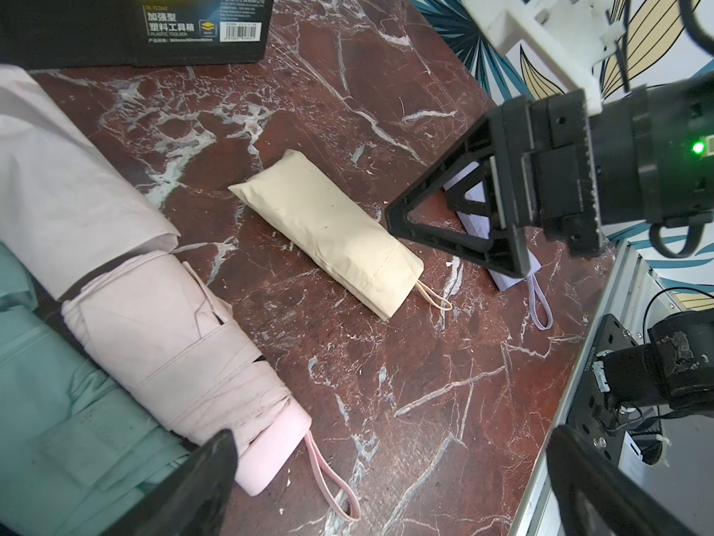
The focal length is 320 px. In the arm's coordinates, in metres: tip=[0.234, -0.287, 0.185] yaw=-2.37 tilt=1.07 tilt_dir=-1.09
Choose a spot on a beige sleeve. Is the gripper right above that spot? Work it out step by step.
Beige sleeve: at (328, 228)
Where the gripper would land: (291, 449)
Offset right in the picture: about 0.004 m
Offset up in the picture: about 0.154 m
Picture right, in the arm's axes = (cos(yaw), sin(yaw)) = (cos(-2.37), sin(-2.37)) = (-0.717, -0.697)
Picture up, in the arm's axes = (-sin(yaw), cos(yaw)) = (0.697, -0.717)
Move = offset right * picture right + offset up * picture up = 0.004 * (-0.717, -0.697) + 0.154 * (0.697, -0.717) = (0.104, -0.113) m
New position = tip + move = (0.234, -0.287) + (0.104, -0.113) = (0.338, -0.400) m
Length of the move = sqrt(0.104^2 + (-0.113)^2) = 0.154 m
Lined up (within 0.02 m)? 0.154 >= 0.02, so no
